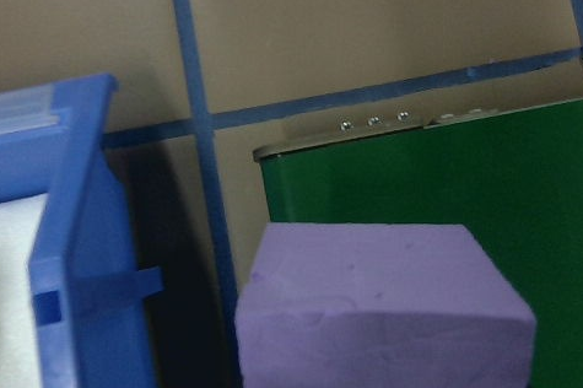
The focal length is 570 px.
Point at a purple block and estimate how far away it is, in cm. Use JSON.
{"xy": [387, 335], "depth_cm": 12.8}
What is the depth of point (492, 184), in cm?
26.4
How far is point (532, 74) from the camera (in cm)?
34.8
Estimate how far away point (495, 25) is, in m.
0.350
